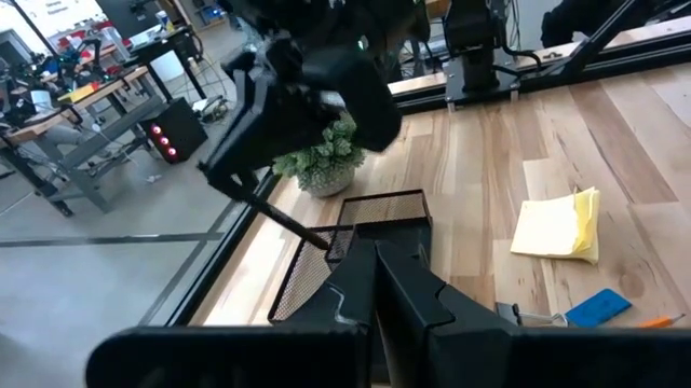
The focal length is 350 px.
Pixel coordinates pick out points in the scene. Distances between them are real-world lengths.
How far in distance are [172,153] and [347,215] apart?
3.400 meters

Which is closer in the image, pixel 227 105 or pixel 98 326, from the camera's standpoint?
pixel 98 326

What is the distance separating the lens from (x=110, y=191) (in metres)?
3.393

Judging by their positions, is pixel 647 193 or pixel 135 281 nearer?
pixel 647 193

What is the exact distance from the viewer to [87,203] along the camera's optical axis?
3.380 meters

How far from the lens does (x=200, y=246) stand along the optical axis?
84.72 inches

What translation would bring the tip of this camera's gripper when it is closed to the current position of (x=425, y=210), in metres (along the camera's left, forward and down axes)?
(-0.081, 0.298, -0.004)

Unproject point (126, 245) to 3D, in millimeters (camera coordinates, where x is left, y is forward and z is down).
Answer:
(1580, 2478, 342)

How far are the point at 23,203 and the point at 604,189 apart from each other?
5397 mm

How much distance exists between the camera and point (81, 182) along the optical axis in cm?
305.4

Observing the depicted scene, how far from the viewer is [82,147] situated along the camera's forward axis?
3.073m

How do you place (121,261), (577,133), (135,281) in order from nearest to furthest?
(577,133)
(135,281)
(121,261)

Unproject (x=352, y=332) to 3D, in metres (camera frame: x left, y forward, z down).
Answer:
(0.000, 0.035, 0.014)

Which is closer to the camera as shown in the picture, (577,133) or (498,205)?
(498,205)

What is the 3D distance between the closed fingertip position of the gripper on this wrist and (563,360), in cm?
7.4

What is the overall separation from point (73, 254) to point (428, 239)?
3.134 metres

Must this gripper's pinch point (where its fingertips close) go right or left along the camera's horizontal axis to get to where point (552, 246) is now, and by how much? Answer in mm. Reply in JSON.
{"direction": "right", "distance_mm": 190}

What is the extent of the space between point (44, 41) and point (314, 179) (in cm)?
436.7

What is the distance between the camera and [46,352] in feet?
6.066

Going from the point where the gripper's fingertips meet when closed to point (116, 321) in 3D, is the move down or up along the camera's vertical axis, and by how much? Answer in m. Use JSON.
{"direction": "down", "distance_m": 0.650}

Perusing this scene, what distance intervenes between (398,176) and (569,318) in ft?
0.980

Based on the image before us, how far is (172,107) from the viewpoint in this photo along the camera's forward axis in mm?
3375

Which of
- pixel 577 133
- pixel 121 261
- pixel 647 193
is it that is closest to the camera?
pixel 647 193

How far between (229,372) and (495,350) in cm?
3.0

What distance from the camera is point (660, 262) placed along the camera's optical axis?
29.8 centimetres

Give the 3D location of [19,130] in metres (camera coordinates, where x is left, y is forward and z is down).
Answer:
(2.441, 2.575, -0.496)

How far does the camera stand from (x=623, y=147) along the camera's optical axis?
419 mm
